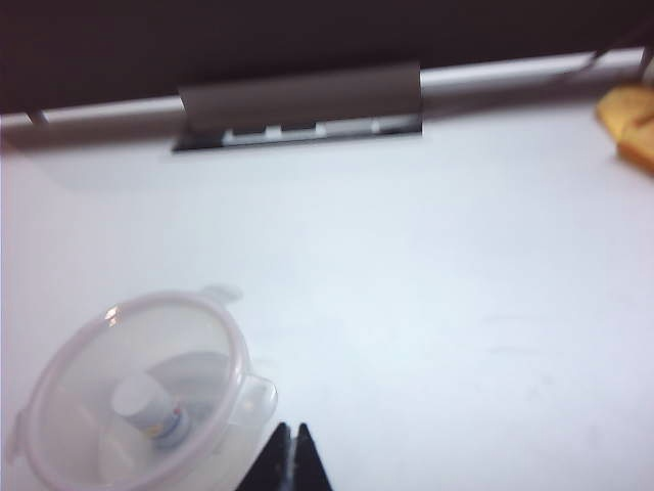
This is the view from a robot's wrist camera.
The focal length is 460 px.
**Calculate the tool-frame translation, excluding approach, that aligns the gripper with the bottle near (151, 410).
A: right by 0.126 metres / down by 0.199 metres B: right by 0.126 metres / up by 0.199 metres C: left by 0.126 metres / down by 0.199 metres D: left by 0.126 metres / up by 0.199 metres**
C

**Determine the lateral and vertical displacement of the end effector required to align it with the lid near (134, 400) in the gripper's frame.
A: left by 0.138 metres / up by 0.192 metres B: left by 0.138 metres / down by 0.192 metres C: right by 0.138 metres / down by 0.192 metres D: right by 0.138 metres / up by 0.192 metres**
B

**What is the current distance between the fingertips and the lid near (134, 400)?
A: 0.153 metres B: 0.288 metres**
B

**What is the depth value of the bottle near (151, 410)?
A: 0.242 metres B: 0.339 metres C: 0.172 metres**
B

